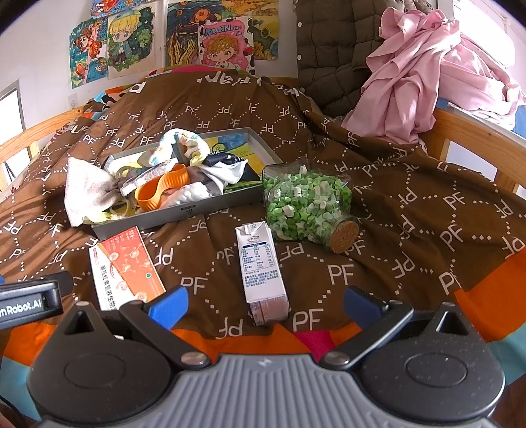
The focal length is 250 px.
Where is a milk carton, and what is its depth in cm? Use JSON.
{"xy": [261, 267], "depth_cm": 25.2}
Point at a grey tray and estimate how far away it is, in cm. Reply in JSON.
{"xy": [184, 211], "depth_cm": 37.3}
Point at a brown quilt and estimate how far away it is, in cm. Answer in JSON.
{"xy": [378, 204], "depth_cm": 32.8}
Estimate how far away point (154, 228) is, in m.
0.369
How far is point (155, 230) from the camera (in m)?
0.366
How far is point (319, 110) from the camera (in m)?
0.647
